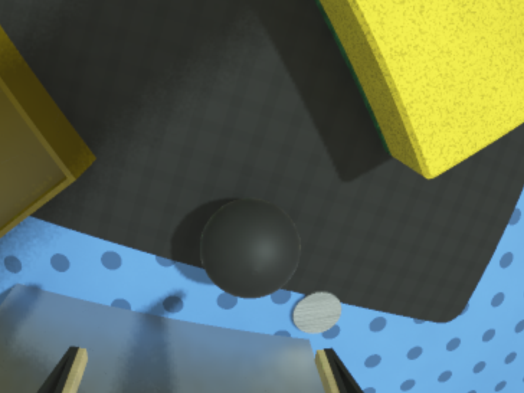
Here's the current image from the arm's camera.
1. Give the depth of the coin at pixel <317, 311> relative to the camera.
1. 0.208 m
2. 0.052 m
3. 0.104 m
1. 0.208 m
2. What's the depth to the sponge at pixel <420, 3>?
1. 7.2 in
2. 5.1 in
2. 5.1 in
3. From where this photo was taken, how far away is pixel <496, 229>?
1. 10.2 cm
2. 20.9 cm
2. 20.9 cm
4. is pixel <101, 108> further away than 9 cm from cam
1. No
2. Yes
2. Yes
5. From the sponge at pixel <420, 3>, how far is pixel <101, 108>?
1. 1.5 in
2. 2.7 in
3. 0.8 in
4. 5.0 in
4. 5.0 in
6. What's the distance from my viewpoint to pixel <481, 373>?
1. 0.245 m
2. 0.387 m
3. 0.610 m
1. 0.245 m
